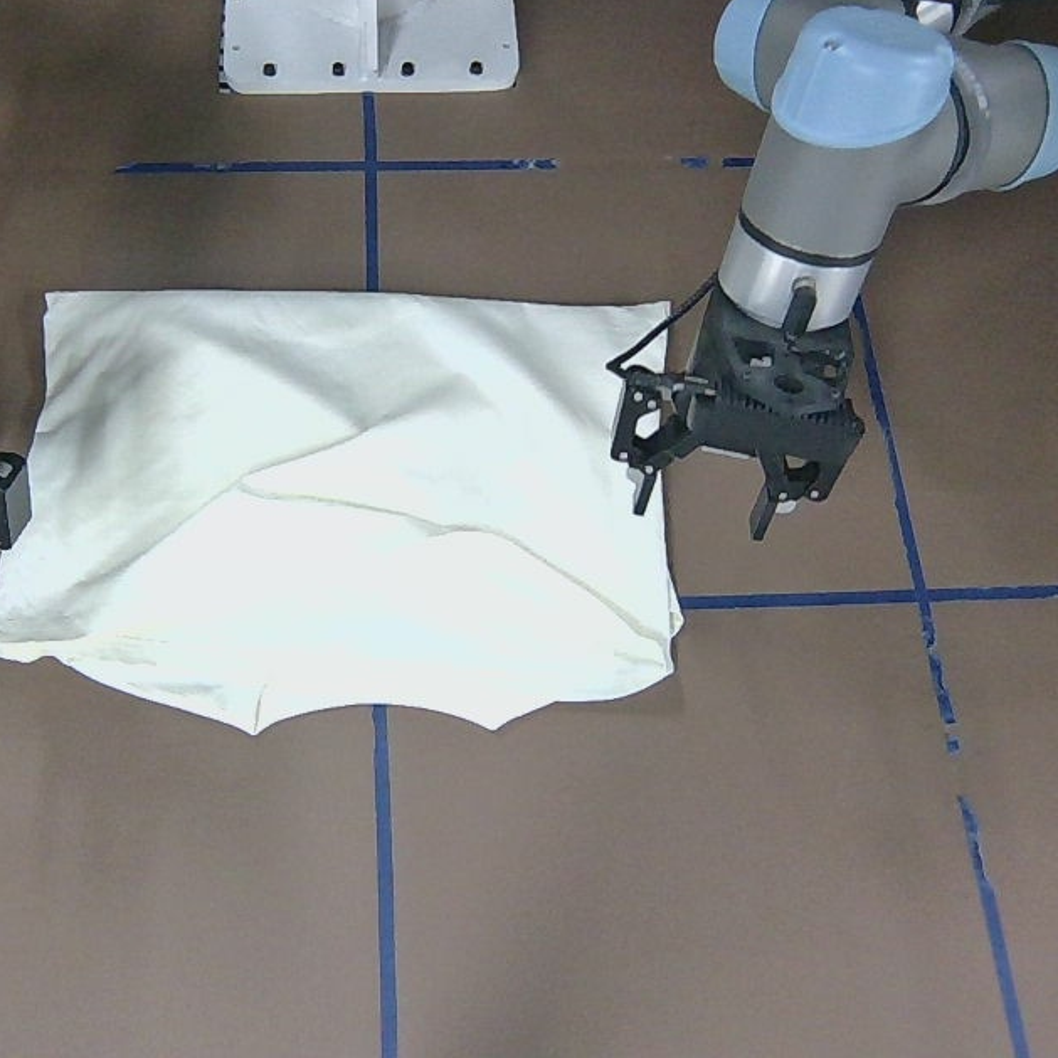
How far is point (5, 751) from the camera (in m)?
0.781
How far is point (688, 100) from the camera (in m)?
1.051
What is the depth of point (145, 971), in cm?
73.0
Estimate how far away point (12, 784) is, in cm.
77.5
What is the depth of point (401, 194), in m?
0.984
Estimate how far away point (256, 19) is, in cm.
104.8
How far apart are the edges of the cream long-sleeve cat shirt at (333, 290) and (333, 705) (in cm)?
32.3
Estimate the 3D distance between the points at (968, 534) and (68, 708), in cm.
67.1
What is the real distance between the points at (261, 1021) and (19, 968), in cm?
15.6
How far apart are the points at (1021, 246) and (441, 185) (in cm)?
50.2
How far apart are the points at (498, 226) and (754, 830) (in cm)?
51.3
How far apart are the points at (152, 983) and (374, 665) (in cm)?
24.2
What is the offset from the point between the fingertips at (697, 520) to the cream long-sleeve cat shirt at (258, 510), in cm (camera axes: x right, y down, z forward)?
-30.0, -0.4, 6.8
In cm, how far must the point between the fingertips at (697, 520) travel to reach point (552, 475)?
13.3
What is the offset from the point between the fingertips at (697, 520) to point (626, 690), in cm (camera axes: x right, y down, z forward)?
-4.0, 12.1, 4.8
